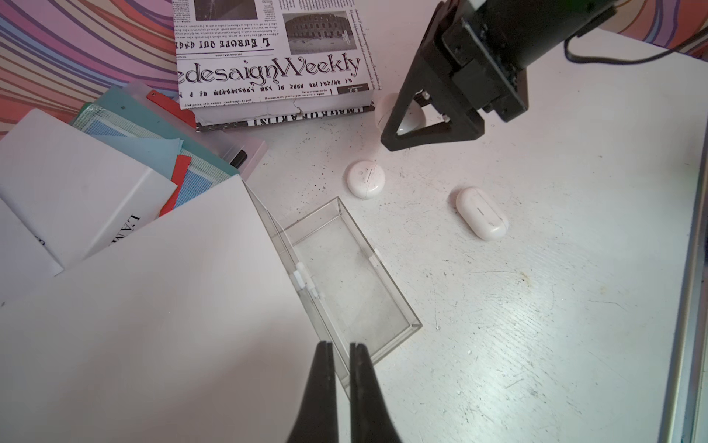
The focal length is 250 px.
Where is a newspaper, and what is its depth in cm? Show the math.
Pixel: (256, 50)
Edge pixels: (176, 54), (366, 40)
Size in the image = sqrt((366 - 176)^2 + (54 - 40)^2) = 191 px
Actual size ≈ 25.1 cm
Depth = focal length * actual size / size in the image = 250 * 25.1 / 191 = 32.9 cm
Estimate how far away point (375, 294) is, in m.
0.279
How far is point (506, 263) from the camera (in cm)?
28.7
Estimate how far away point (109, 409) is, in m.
0.124
